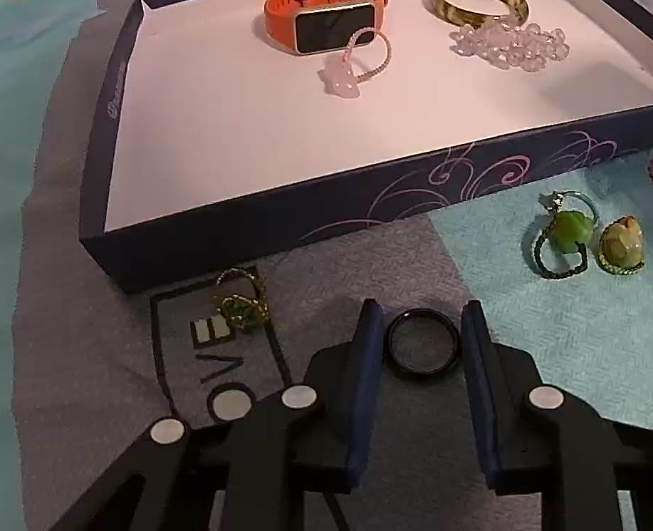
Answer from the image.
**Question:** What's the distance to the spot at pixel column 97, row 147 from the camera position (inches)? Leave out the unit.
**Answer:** 5.6

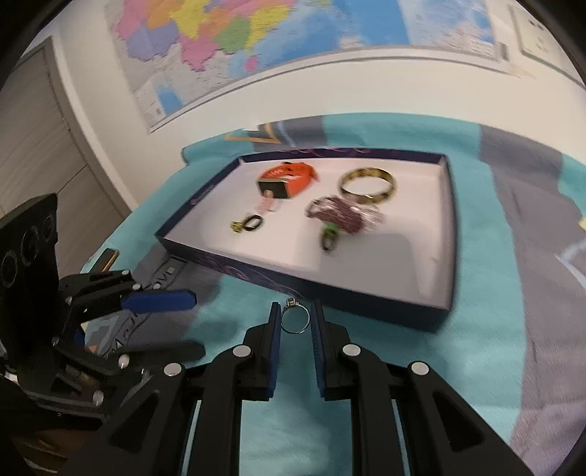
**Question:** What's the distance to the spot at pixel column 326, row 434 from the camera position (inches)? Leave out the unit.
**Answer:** 3.7

